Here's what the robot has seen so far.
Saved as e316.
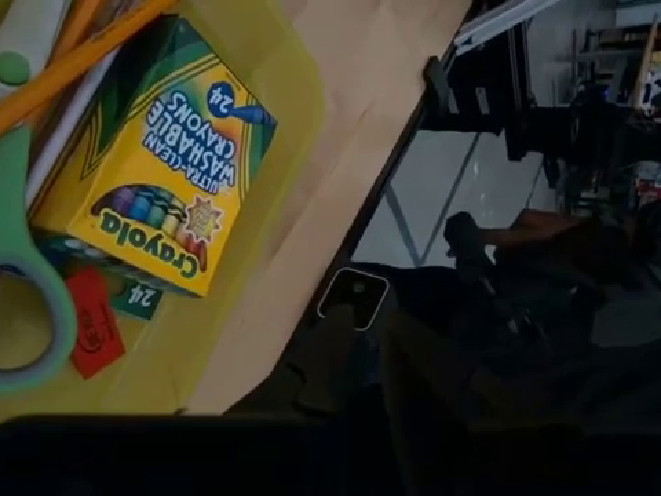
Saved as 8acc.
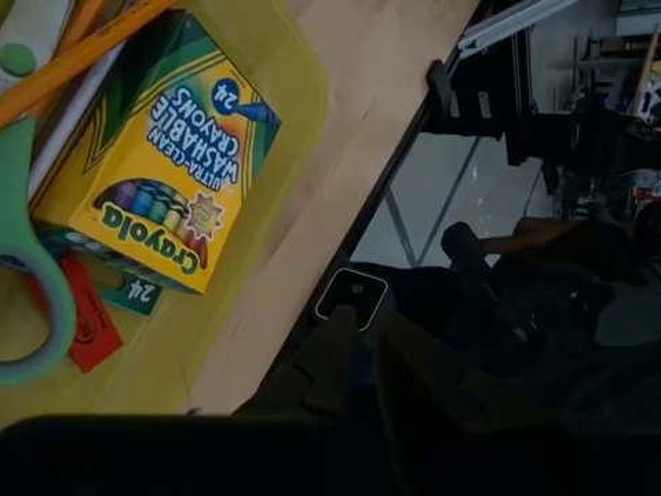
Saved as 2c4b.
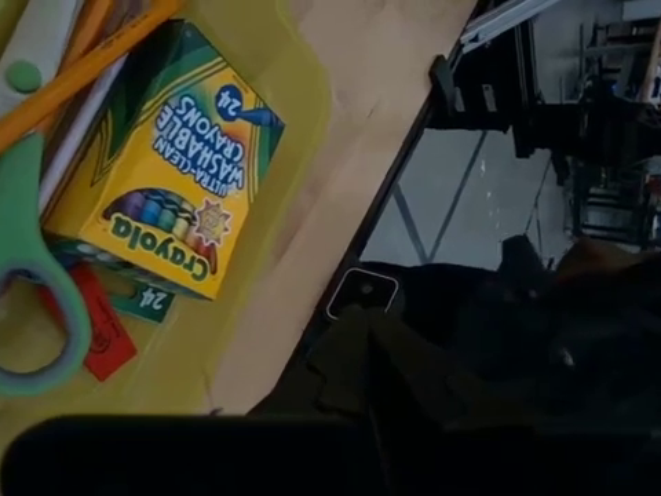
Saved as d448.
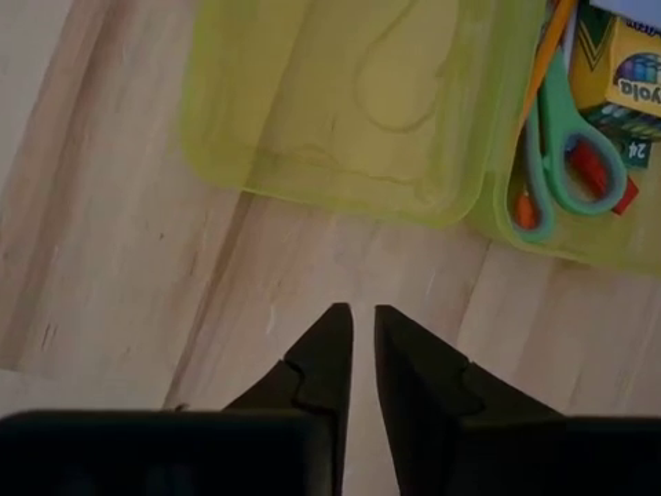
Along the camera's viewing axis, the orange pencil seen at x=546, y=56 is 22.3 cm out.
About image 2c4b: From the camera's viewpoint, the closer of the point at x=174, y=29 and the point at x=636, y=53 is the point at x=174, y=29.
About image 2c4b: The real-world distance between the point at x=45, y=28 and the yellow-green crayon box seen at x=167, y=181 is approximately 6.4 cm.
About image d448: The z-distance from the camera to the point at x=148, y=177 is 19.6 cm.
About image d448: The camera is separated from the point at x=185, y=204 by 20.1 cm.
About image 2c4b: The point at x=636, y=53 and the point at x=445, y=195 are 258.6 cm apart.
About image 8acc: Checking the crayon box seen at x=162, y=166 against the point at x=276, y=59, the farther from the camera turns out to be the point at x=276, y=59.
